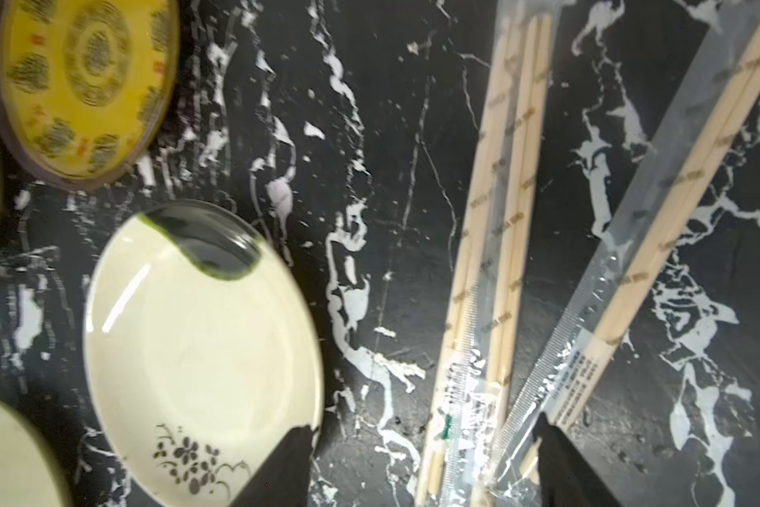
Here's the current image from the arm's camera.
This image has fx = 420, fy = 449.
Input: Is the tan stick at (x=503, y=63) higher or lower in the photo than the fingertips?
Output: Higher
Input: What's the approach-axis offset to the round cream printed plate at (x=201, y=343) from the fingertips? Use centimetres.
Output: 10
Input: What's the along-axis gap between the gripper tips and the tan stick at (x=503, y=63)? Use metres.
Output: 0.11
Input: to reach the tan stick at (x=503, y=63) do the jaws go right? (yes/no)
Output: Yes
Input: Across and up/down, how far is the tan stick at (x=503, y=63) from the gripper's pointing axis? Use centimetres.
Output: 3 to the right / 6 up
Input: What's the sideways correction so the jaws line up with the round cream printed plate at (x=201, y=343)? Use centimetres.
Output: 12 to the left
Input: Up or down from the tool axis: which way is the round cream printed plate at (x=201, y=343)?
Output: down
